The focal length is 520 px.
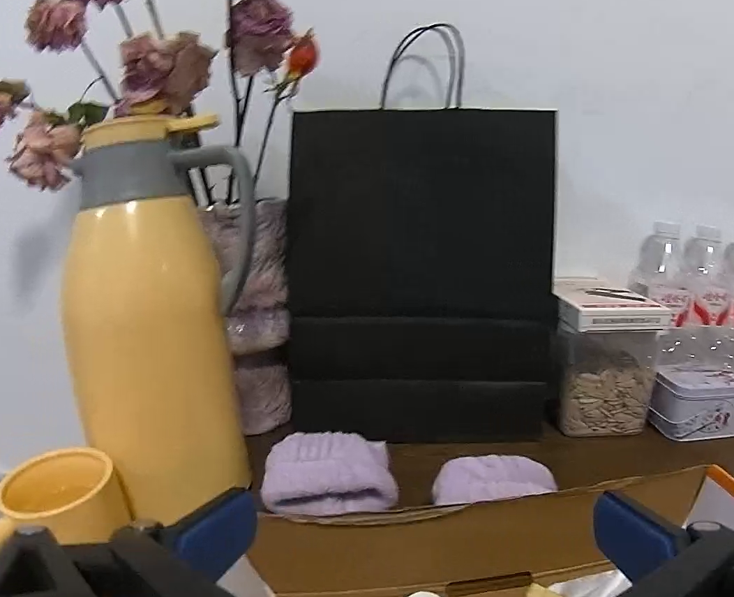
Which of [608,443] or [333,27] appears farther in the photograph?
[333,27]

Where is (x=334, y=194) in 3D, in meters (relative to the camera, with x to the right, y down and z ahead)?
(-0.032, -0.098, 0.484)

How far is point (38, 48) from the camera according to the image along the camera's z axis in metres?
0.403

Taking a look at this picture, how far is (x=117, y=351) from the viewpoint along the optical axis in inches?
13.35

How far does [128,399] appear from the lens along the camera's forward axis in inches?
13.56

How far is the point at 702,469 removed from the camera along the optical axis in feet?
0.943

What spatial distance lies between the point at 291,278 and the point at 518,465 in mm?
277

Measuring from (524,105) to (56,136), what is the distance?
481 millimetres

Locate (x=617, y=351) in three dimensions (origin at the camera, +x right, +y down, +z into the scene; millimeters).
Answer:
(245, 48, 467)

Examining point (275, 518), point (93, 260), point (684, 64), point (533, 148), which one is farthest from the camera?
point (684, 64)

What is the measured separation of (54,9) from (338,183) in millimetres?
347

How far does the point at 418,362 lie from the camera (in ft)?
1.633

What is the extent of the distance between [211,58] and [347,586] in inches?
16.54

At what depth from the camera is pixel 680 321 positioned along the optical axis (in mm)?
525

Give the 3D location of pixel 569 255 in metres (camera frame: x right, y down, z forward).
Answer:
(0.235, -0.054, 0.577)

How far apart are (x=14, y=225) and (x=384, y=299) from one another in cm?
56.5

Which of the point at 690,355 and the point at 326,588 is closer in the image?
the point at 326,588

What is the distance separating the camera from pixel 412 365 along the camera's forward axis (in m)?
0.499

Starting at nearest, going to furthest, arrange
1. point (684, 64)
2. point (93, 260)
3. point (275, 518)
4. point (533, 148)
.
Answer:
point (275, 518) → point (93, 260) → point (533, 148) → point (684, 64)

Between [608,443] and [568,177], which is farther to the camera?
[568,177]

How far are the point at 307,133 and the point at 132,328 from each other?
0.247 metres

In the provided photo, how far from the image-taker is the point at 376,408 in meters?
0.506

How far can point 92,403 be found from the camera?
34.7 centimetres
